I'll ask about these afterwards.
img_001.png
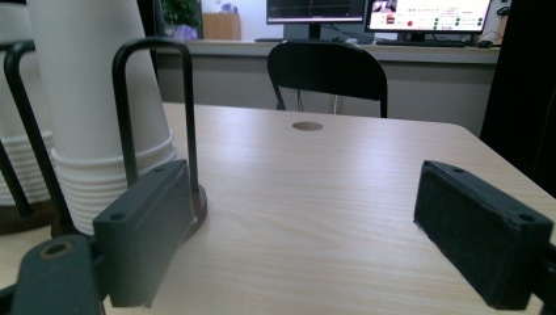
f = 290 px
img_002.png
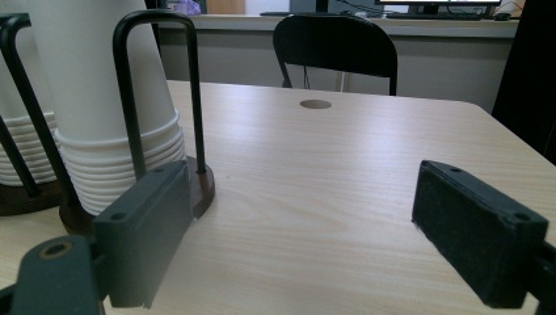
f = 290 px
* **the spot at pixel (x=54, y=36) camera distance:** 141 millimeters
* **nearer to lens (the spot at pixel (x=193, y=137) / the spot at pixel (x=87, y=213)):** the spot at pixel (x=87, y=213)
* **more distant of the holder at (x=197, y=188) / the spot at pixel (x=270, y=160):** the spot at pixel (x=270, y=160)
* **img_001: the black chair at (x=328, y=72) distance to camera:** 931 millimeters
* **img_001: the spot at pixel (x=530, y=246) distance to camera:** 61 millimeters
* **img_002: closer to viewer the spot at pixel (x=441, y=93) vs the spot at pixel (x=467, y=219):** the spot at pixel (x=467, y=219)
